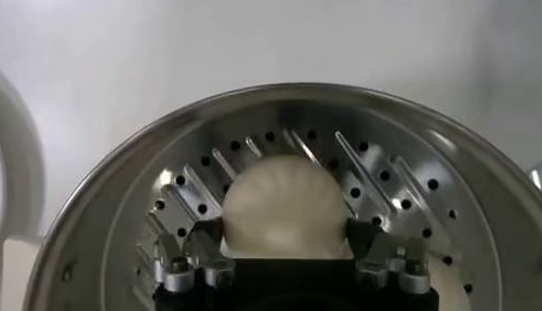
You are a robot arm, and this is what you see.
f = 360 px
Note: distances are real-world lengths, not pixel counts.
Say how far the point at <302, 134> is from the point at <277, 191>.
1.7 inches
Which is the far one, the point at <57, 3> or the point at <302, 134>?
The point at <57, 3>
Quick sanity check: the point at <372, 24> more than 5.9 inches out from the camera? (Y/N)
Y
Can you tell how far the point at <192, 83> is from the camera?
15.1 inches
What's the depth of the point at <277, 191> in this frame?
9.0 inches
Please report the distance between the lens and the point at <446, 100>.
14.7 inches
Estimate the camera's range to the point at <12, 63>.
15.2 inches
